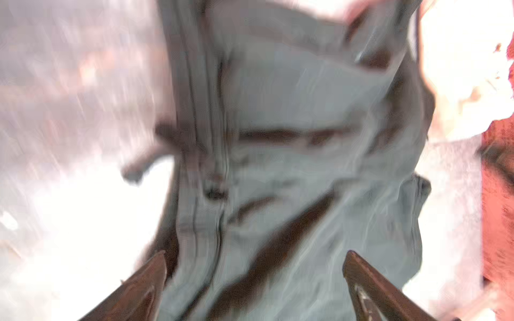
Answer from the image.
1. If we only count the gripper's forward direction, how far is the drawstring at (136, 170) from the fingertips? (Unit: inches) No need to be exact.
4 inches
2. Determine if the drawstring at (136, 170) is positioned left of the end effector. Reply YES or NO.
YES
